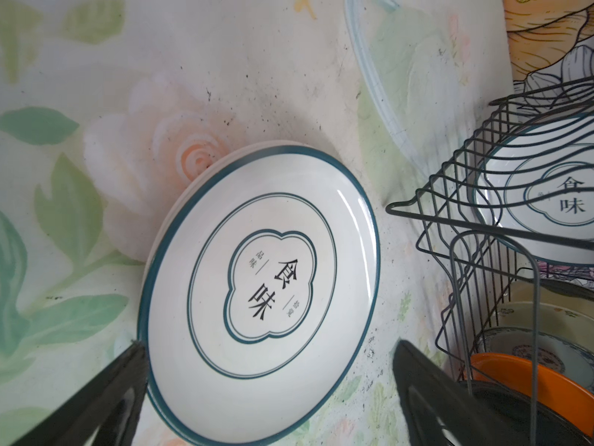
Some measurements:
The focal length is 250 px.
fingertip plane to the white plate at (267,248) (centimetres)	7.3
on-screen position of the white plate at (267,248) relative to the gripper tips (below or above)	above
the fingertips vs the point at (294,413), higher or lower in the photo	higher
